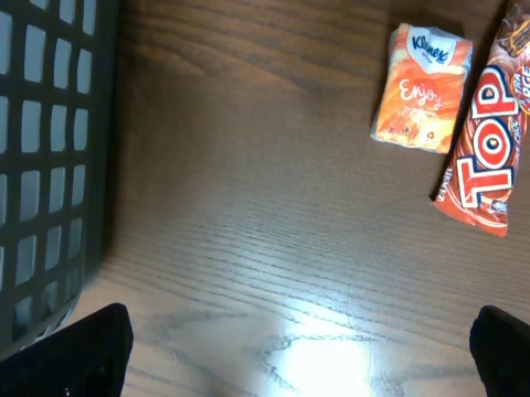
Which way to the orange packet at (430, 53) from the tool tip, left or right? Right
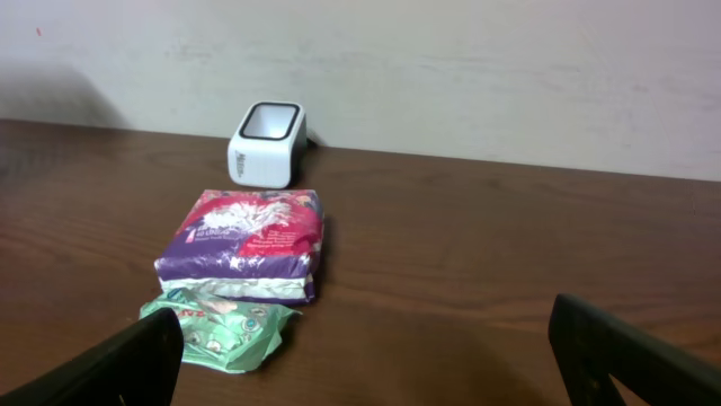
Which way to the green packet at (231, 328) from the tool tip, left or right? Left
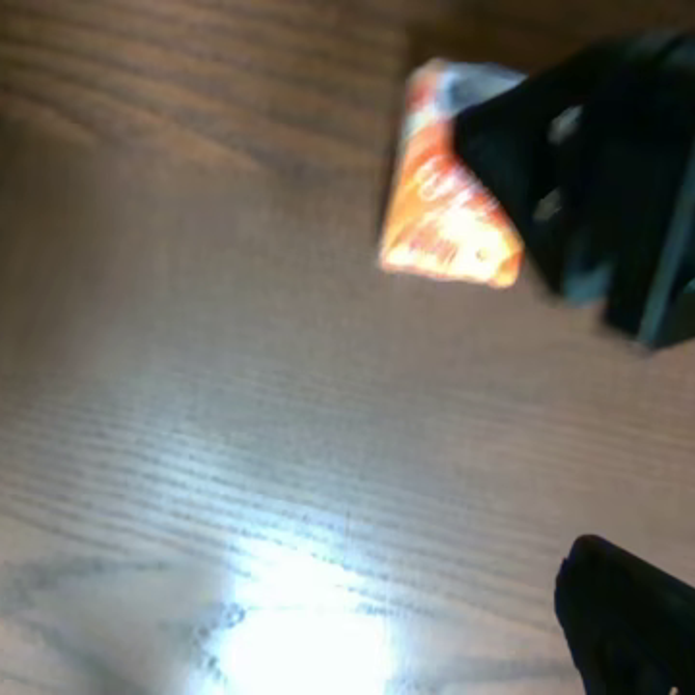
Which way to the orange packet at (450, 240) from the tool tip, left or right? Right
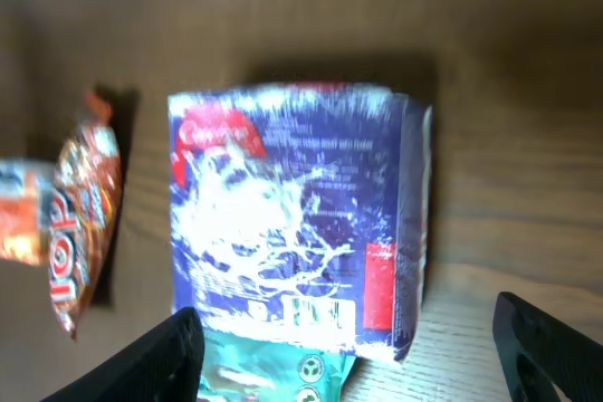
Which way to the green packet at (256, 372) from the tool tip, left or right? Left
